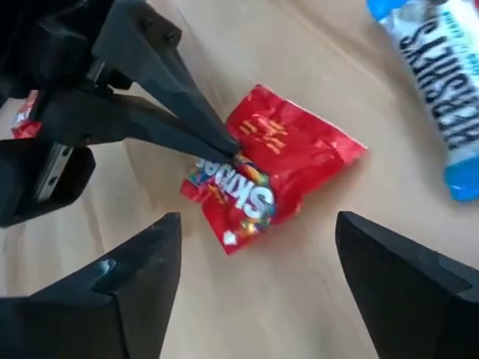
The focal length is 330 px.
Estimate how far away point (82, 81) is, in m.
0.156
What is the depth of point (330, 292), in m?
0.128
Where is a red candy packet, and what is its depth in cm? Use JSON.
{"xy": [251, 191], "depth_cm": 14.4}
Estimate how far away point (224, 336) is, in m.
0.149
